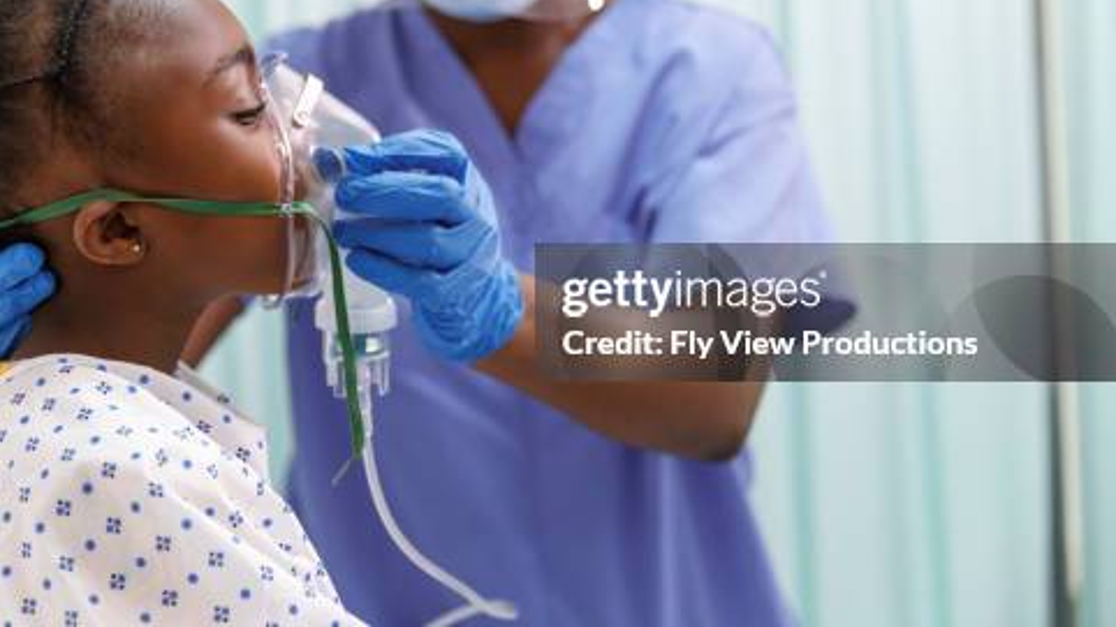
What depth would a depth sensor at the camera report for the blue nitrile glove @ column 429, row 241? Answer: It's about 1.35 m away.
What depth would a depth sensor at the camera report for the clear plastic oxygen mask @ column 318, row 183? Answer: It's about 1.35 m away.
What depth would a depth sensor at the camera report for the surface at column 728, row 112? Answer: It's about 1.60 m away.
